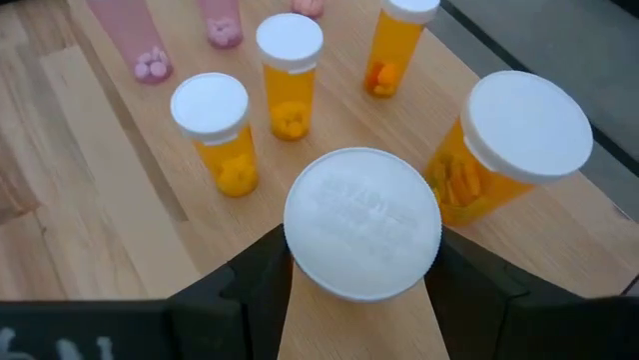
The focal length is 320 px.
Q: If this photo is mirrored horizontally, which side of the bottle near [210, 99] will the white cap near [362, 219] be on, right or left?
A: left
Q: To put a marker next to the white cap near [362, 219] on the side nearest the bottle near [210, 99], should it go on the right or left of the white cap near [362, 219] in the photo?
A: left
